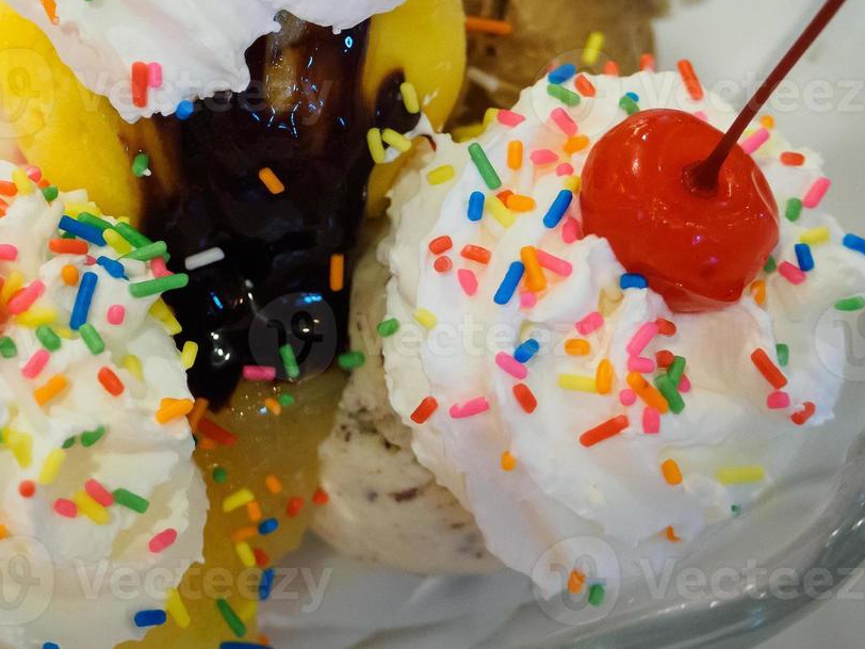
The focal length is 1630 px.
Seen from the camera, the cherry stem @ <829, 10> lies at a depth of 16.5 cm.
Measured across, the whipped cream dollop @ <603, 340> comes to 5.2 cm.
